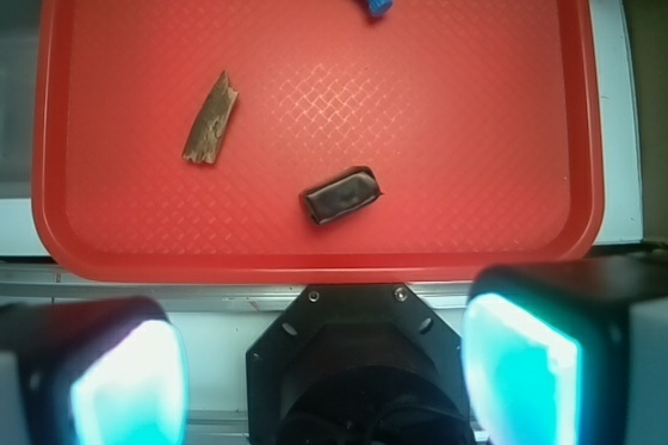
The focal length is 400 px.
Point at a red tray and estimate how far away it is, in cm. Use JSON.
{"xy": [321, 263], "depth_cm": 26.9}
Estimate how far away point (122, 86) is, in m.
0.279
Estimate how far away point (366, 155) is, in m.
0.280
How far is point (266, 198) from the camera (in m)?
0.277
